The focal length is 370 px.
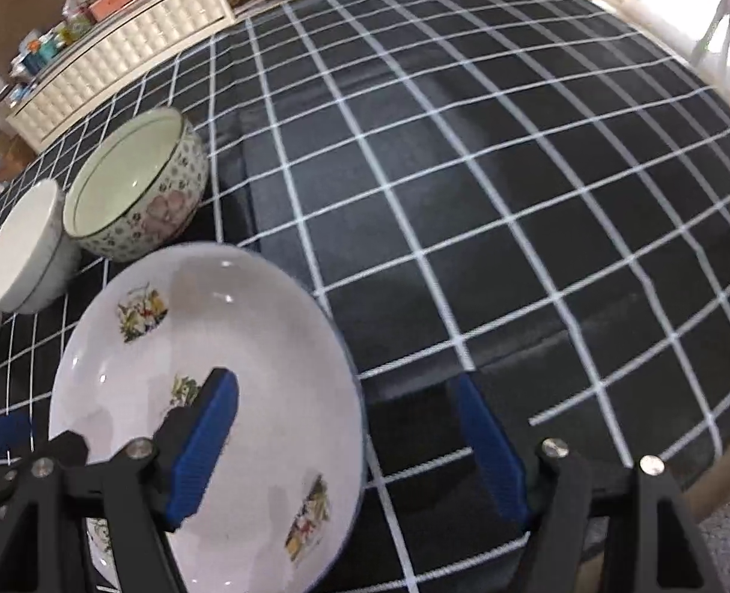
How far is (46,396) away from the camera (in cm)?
19.7

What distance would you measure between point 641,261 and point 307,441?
0.191m

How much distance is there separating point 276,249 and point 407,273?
7.6 cm

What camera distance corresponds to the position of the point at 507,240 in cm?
17.8

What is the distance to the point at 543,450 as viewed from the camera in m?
0.074

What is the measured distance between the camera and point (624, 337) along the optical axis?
0.145 metres

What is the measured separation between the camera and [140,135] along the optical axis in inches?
8.20

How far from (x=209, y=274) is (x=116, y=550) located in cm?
14.4

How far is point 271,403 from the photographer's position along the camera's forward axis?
0.161 meters

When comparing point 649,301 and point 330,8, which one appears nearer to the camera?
point 649,301

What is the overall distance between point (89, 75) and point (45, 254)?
1.570 meters

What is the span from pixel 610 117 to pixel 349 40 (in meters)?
0.239

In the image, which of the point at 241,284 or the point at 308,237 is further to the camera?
the point at 308,237

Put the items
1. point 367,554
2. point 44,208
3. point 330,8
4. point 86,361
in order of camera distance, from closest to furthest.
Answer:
1. point 367,554
2. point 86,361
3. point 44,208
4. point 330,8

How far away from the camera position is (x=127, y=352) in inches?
7.09

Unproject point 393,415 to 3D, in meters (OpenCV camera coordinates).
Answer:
(0.013, 0.053, 0.156)

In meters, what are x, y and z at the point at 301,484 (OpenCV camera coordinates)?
(-0.026, 0.080, 0.140)

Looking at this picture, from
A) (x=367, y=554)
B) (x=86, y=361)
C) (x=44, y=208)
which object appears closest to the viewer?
(x=367, y=554)

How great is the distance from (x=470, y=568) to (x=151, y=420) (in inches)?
6.84

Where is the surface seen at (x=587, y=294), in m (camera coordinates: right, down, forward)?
(0.110, 0.000, 0.158)

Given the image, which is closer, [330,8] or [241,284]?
[241,284]

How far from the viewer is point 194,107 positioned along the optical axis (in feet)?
0.954

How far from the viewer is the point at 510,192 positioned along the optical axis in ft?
0.618
